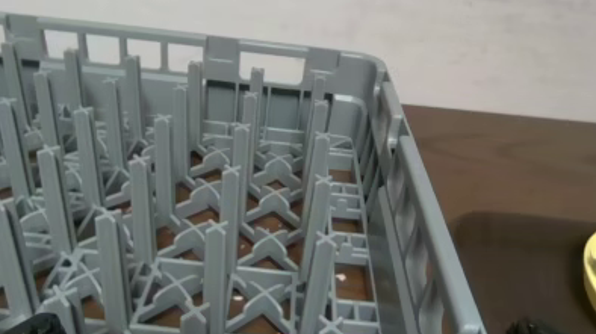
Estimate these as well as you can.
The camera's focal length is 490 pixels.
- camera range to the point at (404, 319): 25.5 cm
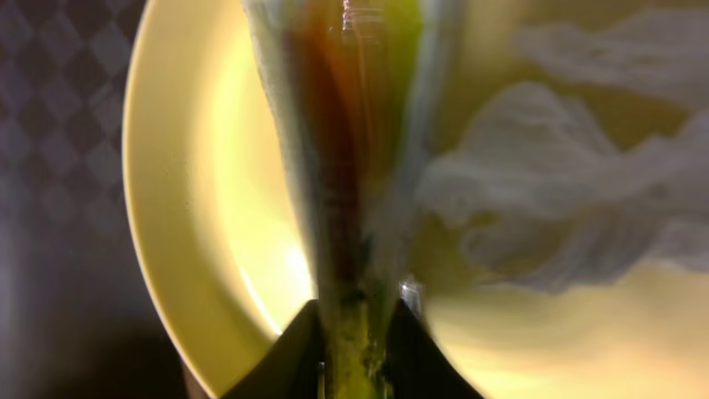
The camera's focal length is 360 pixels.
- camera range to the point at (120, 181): 11.7 cm
